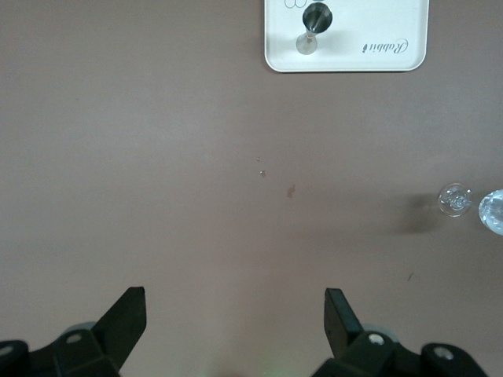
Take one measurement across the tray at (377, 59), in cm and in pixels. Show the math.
Real size ≈ 31.3 cm
Edge pixels: (264, 36), (427, 36)
Apparent size = 427 - 264 = 163 px
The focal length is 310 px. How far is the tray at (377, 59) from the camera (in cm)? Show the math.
Distance = focal length · real size / apparent size = 310 · 31.3 / 163 = 59.5 cm
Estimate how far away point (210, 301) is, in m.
0.661
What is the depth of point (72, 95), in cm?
61.2
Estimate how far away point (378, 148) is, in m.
0.612
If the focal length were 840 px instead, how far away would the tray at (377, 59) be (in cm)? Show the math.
Distance = focal length · real size / apparent size = 840 · 31.3 / 163 = 161.3 cm
